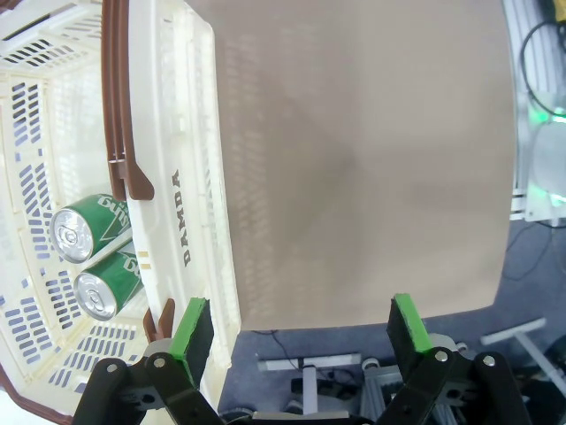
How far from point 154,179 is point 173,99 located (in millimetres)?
74

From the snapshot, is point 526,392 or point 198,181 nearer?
point 198,181

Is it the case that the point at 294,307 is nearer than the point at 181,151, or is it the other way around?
the point at 181,151

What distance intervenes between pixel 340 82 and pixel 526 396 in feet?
6.735

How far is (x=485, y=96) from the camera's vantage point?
0.309 m

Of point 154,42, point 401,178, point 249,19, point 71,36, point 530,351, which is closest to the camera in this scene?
point 154,42

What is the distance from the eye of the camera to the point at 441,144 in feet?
1.082

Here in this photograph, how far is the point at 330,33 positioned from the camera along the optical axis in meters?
0.301

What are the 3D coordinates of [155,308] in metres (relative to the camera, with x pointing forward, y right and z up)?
(0.178, -0.076, -0.054)

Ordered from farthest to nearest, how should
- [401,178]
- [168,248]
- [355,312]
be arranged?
[355,312], [401,178], [168,248]

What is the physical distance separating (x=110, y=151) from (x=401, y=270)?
34.3 centimetres

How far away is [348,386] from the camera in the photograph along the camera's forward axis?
4.916ft

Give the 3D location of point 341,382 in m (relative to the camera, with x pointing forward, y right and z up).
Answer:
(1.503, 0.310, -0.856)

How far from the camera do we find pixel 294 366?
1469 mm

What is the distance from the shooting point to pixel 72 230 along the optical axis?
9.40 inches

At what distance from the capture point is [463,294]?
383 millimetres

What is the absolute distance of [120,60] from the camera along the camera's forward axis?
13.3cm

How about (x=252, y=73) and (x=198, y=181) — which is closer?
(x=198, y=181)

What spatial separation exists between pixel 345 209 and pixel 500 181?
8.14 inches

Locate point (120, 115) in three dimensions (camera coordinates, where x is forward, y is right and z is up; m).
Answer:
(0.141, -0.081, 0.051)

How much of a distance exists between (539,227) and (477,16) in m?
1.438

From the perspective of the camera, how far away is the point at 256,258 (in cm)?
37.9

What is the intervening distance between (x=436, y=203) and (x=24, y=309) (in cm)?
50.9
